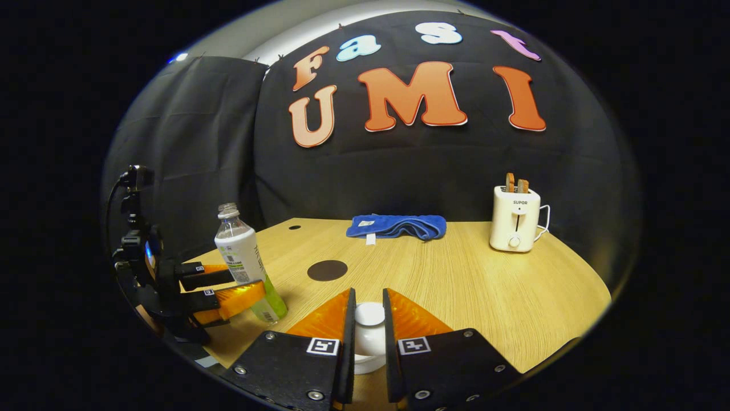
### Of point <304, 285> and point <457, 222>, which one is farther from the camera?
point <457, 222>

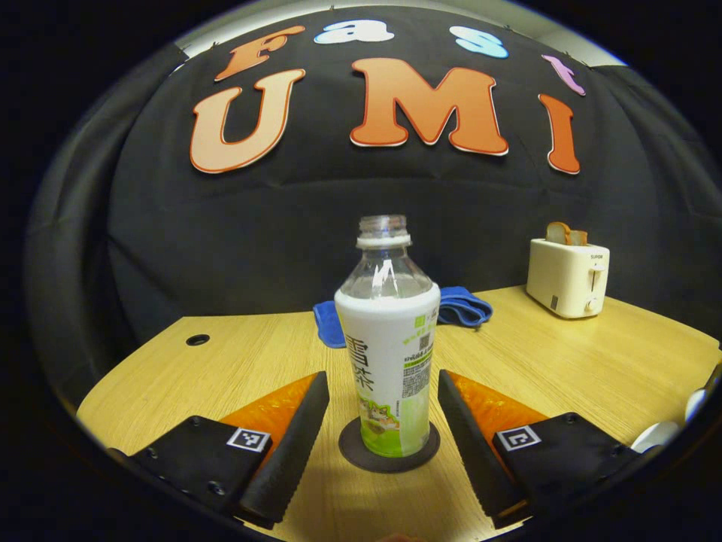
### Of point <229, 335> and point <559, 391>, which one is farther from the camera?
point <229, 335>

